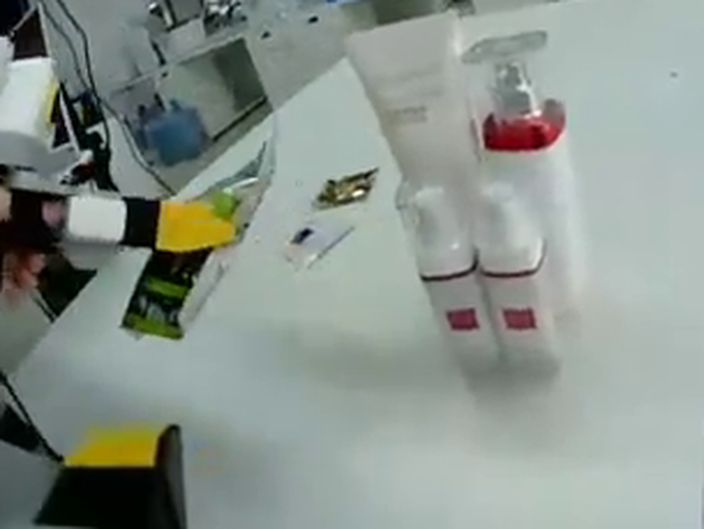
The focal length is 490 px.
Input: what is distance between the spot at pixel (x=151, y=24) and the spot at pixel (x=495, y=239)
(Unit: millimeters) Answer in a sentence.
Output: distance from the spot at pixel (x=151, y=24) to the spot at pixel (x=495, y=239) is roughly 4342 mm
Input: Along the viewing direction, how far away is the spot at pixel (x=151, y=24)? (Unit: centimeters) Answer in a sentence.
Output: Measured from the camera, the spot at pixel (x=151, y=24) is 357.6 cm away.
